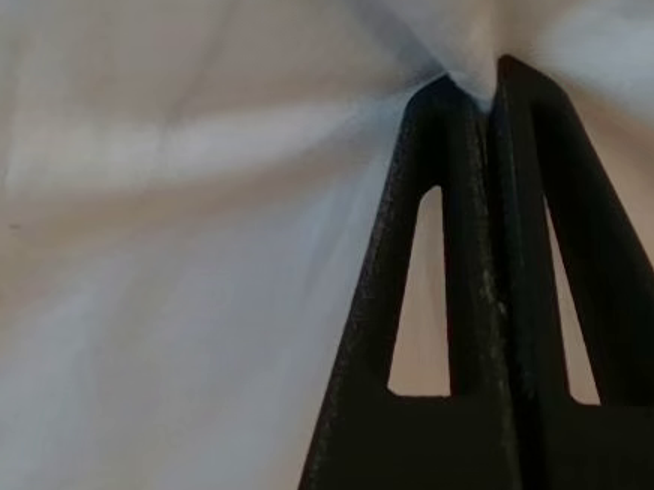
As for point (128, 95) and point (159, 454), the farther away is point (159, 454).
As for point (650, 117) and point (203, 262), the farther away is point (203, 262).
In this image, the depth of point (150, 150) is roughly 15.1 cm.
